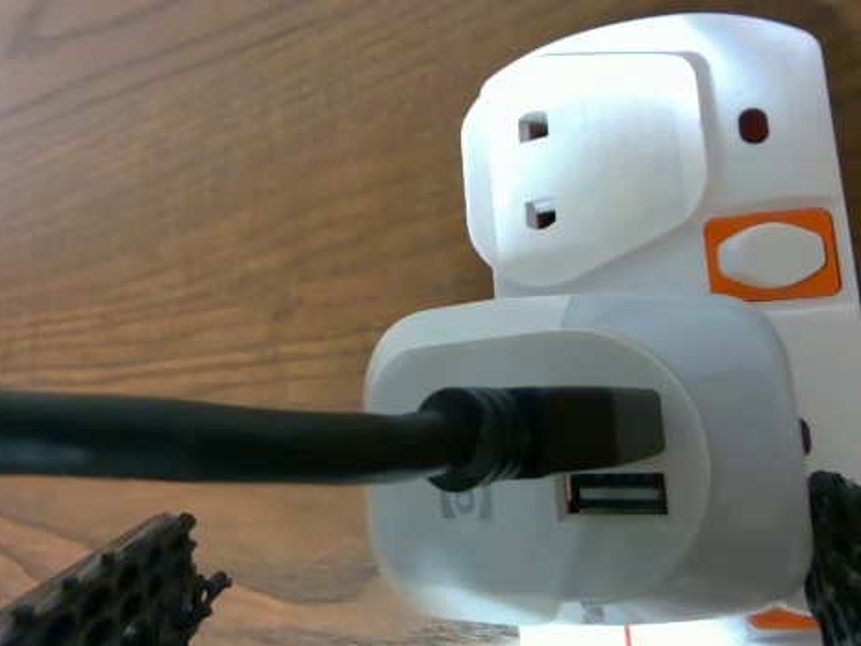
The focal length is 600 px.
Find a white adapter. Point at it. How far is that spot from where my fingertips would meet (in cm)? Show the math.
Where the fingertips would meet: pixel (468, 551), depth ≈ 9.5 cm
White adapter: pixel (658, 230), depth ≈ 11.0 cm
Forward = object depth − fingertip depth = 11.0 − 9.5 = 1.5 cm
Right of the fingertips ≈ 3.5 cm
Down from the fingertips ≈ -5.3 cm
Total distance = √(forward² + right² + down²) = √(1.5² + 3.5² + (-5.3)²) = 6.5 cm
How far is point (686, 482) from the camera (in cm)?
7.6
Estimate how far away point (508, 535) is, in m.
0.09
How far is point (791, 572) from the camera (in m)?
0.08
